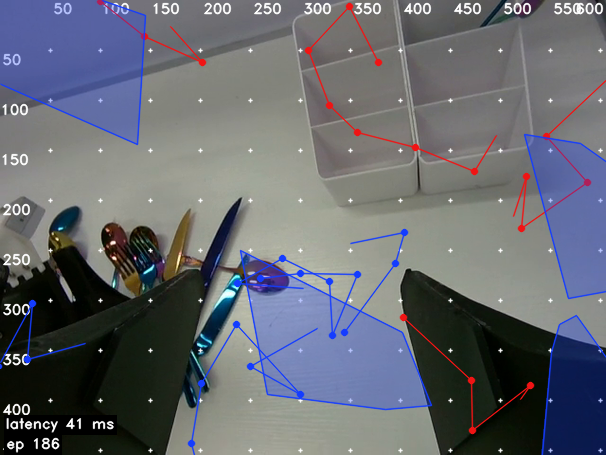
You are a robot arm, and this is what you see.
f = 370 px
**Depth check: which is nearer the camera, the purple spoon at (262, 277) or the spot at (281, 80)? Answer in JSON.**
{"value": "purple spoon at (262, 277)"}

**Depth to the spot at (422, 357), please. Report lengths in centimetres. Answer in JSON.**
{"value_cm": 12}

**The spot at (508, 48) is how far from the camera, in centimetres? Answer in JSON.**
{"value_cm": 33}

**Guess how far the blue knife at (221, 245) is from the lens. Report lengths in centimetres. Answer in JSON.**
{"value_cm": 44}

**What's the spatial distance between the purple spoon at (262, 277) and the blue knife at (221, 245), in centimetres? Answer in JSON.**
{"value_cm": 7}

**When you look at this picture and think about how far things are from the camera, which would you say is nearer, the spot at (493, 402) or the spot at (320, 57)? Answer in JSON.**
{"value": "spot at (493, 402)"}

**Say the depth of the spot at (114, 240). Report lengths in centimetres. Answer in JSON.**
{"value_cm": 47}

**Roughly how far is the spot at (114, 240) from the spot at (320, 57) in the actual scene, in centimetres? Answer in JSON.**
{"value_cm": 33}

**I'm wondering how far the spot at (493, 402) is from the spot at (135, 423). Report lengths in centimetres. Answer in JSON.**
{"value_cm": 8}

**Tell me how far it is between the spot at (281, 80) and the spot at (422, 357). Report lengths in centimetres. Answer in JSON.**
{"value_cm": 46}

